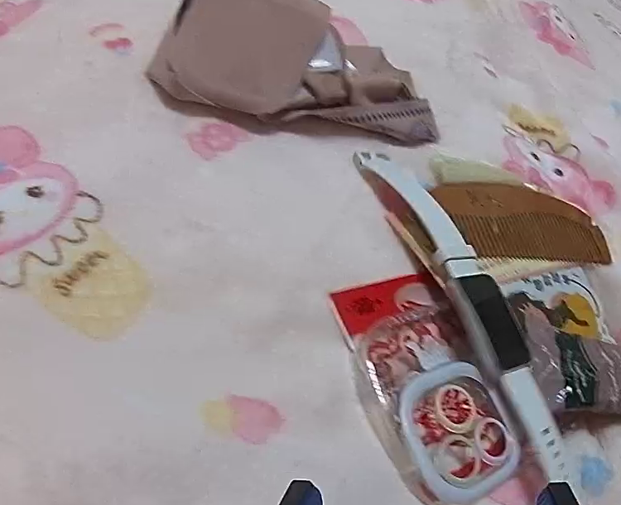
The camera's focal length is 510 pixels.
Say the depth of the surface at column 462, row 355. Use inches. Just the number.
7.5

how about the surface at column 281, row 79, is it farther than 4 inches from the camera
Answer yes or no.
Yes.

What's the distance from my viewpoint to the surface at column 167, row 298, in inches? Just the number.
6.9

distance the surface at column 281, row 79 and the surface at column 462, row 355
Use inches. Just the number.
6.2

